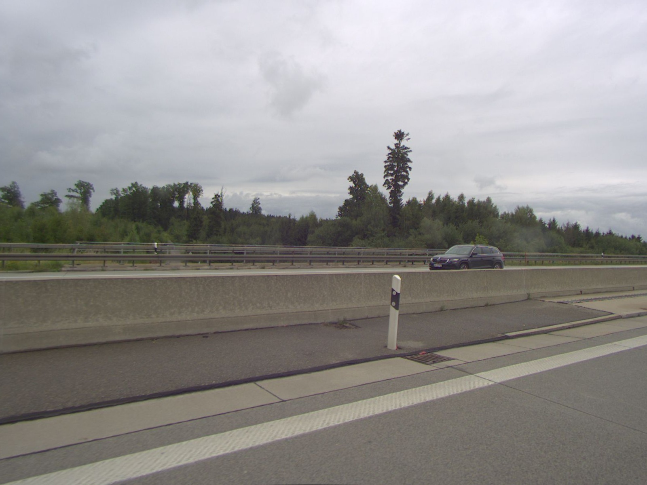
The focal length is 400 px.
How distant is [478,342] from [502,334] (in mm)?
861

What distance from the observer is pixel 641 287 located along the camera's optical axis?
1499 cm

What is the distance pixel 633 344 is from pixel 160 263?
1980cm

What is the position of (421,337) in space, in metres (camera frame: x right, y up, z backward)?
(1.60, -1.49, -6.57)

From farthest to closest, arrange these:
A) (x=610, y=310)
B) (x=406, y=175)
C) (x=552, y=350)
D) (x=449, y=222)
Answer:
(x=406, y=175) → (x=449, y=222) → (x=610, y=310) → (x=552, y=350)

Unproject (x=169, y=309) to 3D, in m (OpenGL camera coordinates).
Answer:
(-2.40, -1.00, -6.11)

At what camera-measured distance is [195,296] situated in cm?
637

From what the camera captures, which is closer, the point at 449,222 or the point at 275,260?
the point at 275,260

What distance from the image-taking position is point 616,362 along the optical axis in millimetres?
5381

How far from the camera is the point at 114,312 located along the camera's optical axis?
5678mm

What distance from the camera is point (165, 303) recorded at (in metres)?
6.07

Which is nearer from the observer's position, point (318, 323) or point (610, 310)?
point (318, 323)

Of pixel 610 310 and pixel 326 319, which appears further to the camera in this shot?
pixel 610 310

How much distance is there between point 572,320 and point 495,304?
6.15 ft

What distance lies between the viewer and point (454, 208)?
260ft

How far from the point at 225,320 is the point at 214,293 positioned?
47cm

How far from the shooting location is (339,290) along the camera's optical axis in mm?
7910

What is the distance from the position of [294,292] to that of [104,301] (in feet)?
10.3

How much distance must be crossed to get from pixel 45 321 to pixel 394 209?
251 ft

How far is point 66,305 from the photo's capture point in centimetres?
535

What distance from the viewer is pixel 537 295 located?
1166 cm

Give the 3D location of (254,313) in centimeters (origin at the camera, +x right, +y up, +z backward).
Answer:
(-121, -119, -685)

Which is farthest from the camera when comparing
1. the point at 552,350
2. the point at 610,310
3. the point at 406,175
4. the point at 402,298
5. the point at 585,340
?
the point at 406,175
